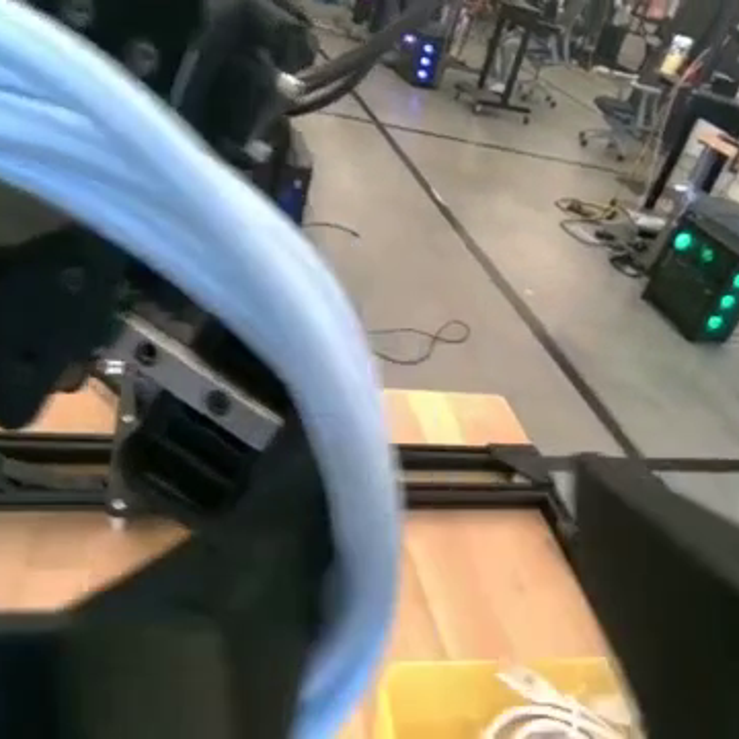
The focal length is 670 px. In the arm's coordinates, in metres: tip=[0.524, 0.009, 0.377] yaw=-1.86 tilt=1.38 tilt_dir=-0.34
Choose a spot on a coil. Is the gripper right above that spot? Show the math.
Coil: pixel (329, 411)
Where the gripper would land: below the image
Gap right in the image ≈ -0.025 m
Gap up in the image ≈ -0.015 m (measured in the arm's xy plane; from this camera angle, the point appears above the landing spot)
Image right, in the arm's axes = (cos(yaw), sin(yaw)) = (cos(-1.86), sin(-1.86)) = (-0.285, -0.958)
Image up, in the arm's axes = (-sin(yaw), cos(yaw)) = (0.958, -0.285)
Move = gap right × image right + gap up × image up = -0.025 × (-0.285, -0.958) + (-0.015) × (0.958, -0.285) = (-0.007, 0.028) m
Target = tip + move = (0.524, 0.009) + (-0.007, 0.028) = (0.517, 0.037) m
Distance to move = √((-0.007)² + 0.028²) = 0.029 m
Lined up (within 0.02 m)? 0.029 ≥ 0.02, so no
